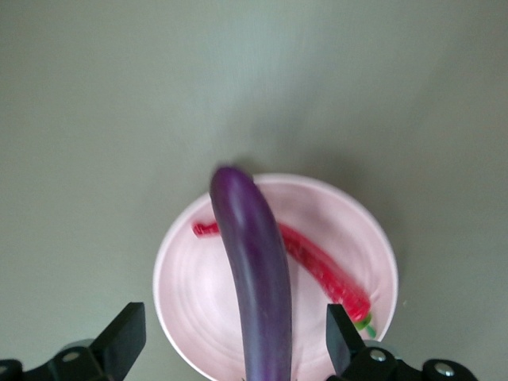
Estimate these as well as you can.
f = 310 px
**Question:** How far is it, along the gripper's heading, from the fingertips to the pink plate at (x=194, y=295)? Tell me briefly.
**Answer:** About 10.6 centimeters, forward only.

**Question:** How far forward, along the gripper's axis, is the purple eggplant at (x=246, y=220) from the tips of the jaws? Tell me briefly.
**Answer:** Around 4.4 centimeters to go.

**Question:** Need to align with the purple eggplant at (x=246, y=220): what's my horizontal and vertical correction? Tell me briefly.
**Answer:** It needs 0.4 centimeters right and 4.1 centimeters up.

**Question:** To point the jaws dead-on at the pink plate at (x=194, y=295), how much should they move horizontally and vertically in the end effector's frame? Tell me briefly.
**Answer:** Go 4.5 centimeters left and 3.8 centimeters down.

